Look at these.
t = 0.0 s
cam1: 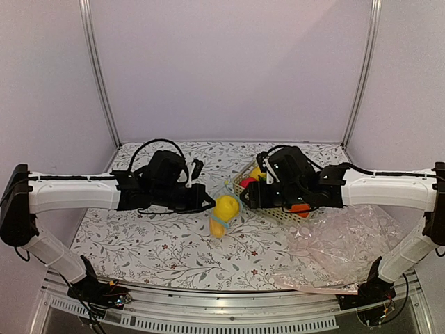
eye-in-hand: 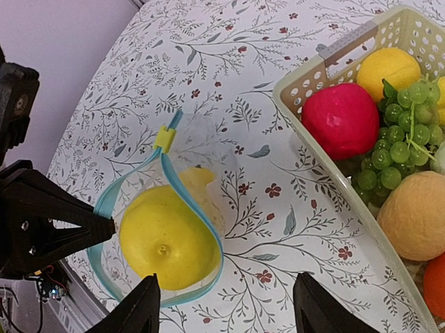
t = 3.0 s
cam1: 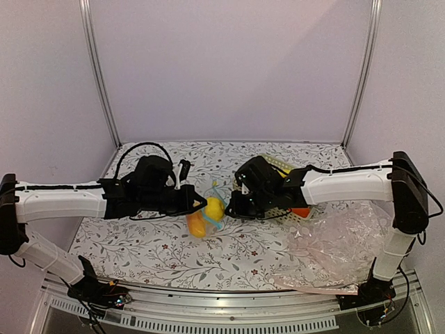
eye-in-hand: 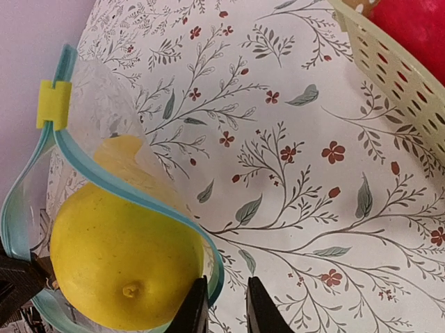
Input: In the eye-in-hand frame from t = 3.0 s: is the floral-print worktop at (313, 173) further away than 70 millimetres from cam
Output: yes
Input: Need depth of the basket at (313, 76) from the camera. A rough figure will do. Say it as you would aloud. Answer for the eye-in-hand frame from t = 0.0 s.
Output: two hundred two millimetres
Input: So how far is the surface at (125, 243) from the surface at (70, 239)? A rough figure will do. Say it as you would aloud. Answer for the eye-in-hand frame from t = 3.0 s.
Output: twenty-three millimetres
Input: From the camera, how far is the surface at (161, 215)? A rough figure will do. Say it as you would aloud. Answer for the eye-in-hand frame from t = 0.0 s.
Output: one hundred thirty-six millimetres
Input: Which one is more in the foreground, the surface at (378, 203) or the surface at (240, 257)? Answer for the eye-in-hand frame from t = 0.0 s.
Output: the surface at (378, 203)
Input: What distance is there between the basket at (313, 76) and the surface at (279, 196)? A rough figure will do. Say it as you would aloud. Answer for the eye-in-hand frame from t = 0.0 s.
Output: one hundred thirty-two millimetres
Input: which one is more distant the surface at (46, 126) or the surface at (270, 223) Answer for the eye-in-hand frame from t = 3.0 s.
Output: the surface at (270, 223)
